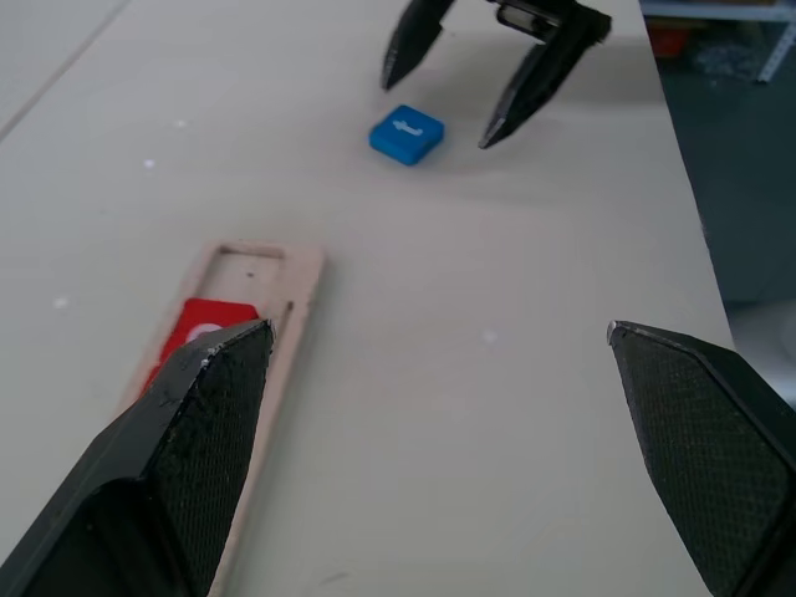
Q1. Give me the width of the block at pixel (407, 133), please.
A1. 3.1 cm

